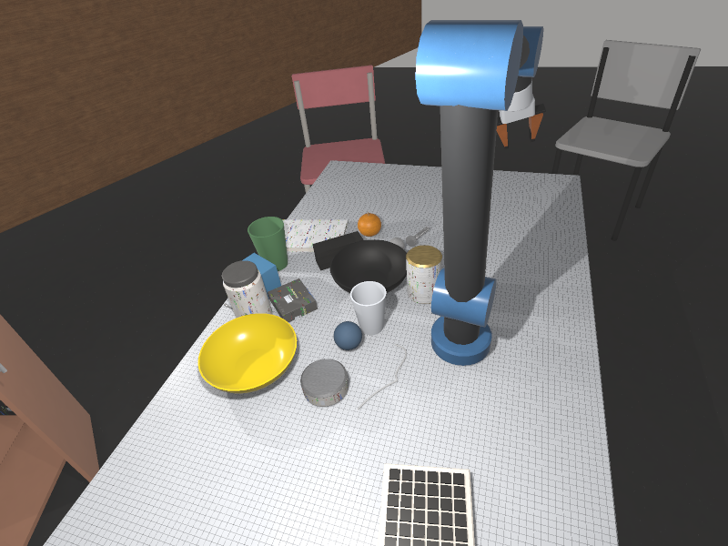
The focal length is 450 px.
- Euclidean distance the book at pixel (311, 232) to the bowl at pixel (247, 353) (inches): 15.9
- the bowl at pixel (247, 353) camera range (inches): 35.3
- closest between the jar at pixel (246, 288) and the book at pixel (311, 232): jar
